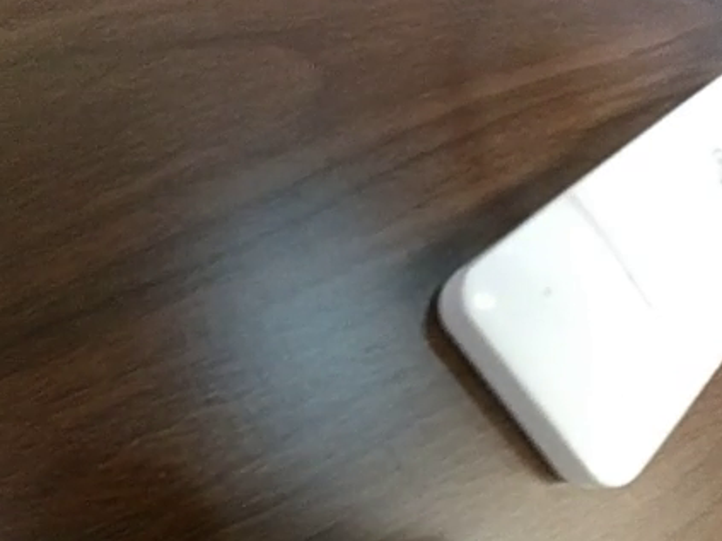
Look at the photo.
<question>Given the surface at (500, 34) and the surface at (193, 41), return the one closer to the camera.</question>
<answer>The surface at (193, 41).</answer>
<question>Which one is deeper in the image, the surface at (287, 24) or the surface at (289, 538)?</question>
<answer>The surface at (287, 24).</answer>
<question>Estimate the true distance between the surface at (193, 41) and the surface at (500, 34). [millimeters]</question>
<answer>81 millimeters.</answer>
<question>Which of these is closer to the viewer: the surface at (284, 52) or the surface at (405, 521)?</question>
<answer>The surface at (405, 521).</answer>
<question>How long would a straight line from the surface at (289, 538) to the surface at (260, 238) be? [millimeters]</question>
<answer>58 millimeters.</answer>
